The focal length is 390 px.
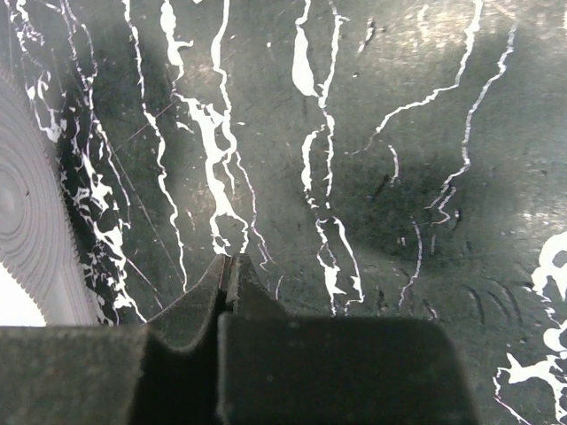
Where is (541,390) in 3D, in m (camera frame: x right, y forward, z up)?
(0.107, 0.168, -0.074)

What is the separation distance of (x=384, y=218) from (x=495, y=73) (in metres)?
0.067

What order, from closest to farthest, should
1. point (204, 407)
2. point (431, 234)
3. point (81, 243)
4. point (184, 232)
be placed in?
point (204, 407), point (431, 234), point (184, 232), point (81, 243)

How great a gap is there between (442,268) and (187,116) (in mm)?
142

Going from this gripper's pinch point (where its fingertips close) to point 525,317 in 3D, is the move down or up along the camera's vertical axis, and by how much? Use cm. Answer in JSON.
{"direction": "down", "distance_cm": 2.3}

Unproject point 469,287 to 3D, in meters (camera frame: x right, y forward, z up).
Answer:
(0.077, 0.166, -0.031)

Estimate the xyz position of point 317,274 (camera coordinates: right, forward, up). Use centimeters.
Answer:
(1.7, 19.6, -3.2)

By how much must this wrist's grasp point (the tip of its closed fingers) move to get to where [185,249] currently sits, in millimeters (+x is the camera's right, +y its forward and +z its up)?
(-39, 81, -3)

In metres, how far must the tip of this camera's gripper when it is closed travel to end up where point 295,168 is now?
0.058

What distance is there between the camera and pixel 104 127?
225 millimetres

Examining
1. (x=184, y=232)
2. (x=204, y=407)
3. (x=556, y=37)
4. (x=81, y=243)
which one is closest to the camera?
(x=204, y=407)

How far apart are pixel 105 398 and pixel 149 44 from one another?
0.201 meters

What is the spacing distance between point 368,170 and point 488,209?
48 mm

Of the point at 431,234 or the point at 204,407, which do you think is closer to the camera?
the point at 204,407

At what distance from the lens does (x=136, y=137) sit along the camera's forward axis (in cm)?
21.7

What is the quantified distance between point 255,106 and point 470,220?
10.4 centimetres

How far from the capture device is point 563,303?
153 millimetres

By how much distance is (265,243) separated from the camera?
0.203 meters

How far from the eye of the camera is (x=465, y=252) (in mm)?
163

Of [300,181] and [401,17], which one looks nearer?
[401,17]

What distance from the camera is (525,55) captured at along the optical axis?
5.28 inches

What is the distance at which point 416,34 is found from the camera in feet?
0.475

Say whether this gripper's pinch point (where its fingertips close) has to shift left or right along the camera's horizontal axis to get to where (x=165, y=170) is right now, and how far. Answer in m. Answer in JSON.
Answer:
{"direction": "left", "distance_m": 0.048}

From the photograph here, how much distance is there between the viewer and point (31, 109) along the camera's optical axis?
0.815 ft

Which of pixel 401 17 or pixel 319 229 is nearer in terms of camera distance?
pixel 401 17

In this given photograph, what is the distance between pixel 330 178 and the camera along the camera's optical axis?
6.94 inches

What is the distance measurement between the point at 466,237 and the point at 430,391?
0.144 metres
